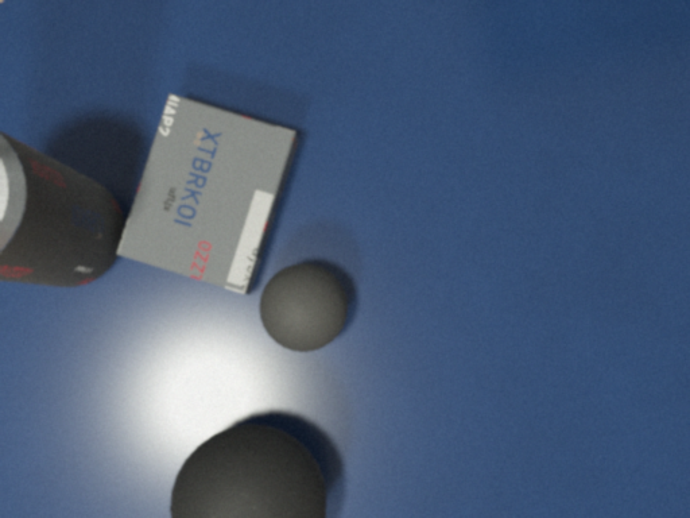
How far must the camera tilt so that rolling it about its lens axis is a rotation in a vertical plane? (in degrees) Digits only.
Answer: 86
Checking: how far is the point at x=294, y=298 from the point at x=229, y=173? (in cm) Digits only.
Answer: 6.6
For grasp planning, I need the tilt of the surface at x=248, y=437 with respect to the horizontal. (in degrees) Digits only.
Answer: 67
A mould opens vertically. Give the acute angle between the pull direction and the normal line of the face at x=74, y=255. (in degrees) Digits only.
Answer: 90
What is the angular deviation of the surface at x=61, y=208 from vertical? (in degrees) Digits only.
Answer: 0
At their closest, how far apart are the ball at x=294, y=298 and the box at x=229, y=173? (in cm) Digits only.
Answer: 0.7
